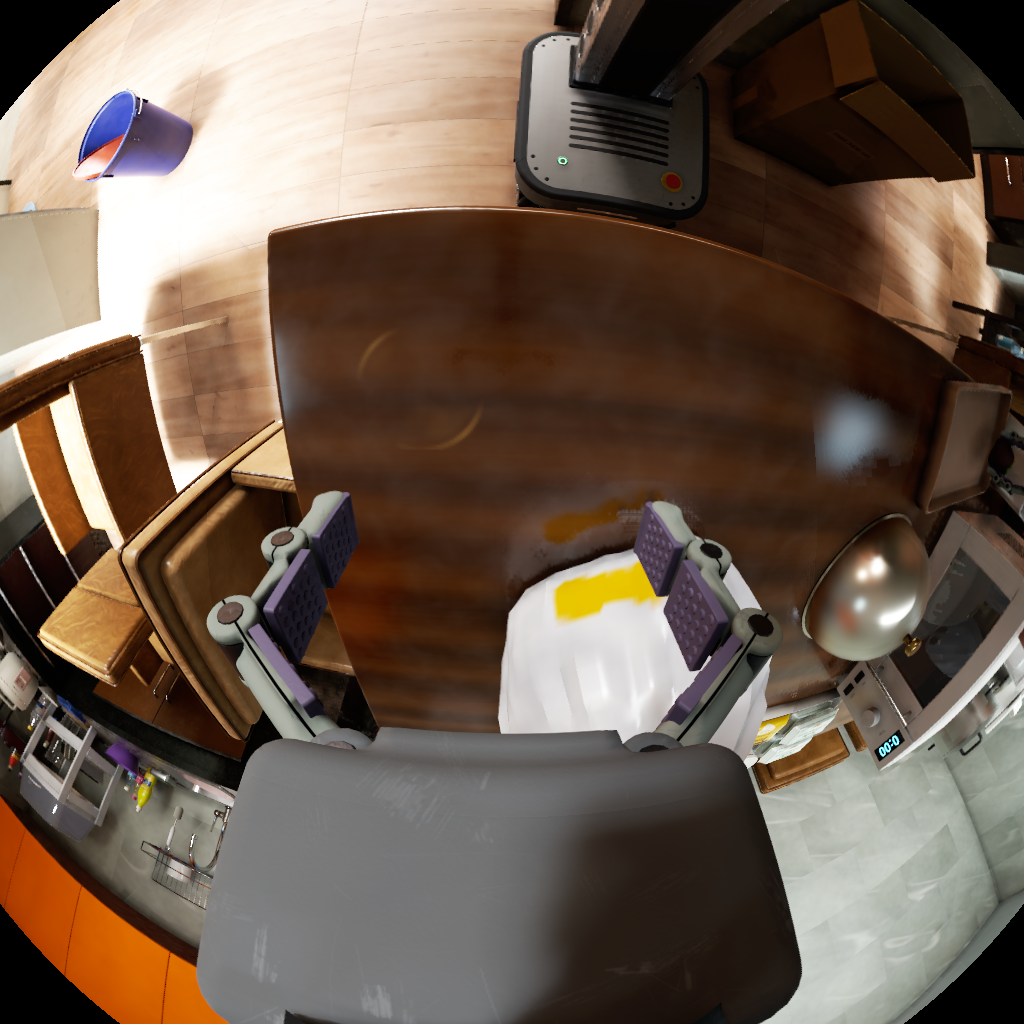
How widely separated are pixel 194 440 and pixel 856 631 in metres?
1.81

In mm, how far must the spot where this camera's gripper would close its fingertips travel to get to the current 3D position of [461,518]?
222

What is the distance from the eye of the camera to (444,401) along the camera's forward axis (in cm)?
30.0

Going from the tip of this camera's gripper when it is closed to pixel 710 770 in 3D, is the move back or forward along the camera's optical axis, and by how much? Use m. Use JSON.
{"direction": "back", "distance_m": 0.099}

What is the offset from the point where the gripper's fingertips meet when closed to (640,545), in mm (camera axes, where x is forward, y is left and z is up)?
(0, -53, -9)

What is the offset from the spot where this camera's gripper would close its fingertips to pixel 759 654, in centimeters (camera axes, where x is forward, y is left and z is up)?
(-6.2, -6.6, -3.2)

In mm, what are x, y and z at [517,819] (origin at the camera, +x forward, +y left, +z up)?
(36, -1, -37)

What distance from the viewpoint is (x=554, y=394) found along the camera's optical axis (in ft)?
0.98

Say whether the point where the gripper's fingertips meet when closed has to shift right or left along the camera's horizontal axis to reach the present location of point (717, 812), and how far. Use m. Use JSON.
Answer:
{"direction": "right", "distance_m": 0.032}

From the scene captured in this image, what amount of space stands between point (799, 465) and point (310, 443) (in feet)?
1.60

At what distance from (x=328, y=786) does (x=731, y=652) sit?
0.09 metres

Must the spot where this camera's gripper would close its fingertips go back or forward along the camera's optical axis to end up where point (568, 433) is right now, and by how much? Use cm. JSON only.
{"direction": "forward", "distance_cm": 17.7}

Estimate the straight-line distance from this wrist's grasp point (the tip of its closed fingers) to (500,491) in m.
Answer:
0.21

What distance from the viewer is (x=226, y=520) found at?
0.47 meters

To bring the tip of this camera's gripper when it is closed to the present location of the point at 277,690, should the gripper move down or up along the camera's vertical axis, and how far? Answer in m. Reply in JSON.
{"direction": "down", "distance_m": 0.032}

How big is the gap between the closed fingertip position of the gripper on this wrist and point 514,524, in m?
0.22

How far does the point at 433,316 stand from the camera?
264 mm

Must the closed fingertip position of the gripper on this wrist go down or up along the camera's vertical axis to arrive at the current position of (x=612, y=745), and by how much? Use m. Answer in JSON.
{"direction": "down", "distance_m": 0.032}

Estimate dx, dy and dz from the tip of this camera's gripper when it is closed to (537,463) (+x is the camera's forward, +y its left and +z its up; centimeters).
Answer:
(19.1, -2.7, 4.5)

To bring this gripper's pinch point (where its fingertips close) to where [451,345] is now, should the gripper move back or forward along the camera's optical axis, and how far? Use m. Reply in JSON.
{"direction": "forward", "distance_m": 0.136}
